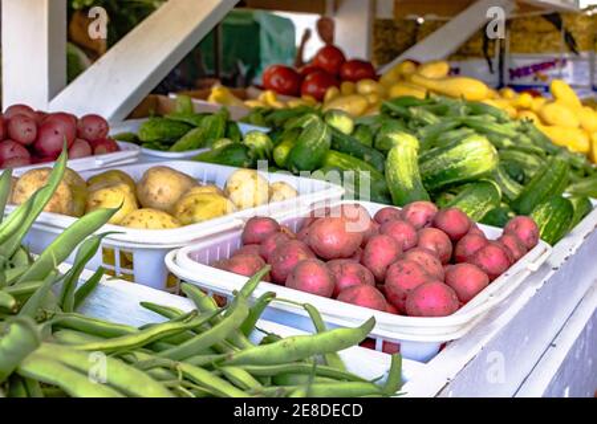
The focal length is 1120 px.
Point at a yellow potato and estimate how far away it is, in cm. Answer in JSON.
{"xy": [202, 208], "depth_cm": 131.7}
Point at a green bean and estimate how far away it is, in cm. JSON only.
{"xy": [303, 346], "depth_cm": 96.9}
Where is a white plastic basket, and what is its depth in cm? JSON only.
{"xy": [344, 313], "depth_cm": 105.8}
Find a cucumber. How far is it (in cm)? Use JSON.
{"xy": [458, 162], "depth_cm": 160.0}
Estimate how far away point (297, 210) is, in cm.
137.3
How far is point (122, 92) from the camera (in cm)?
187.6
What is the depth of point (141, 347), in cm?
96.1
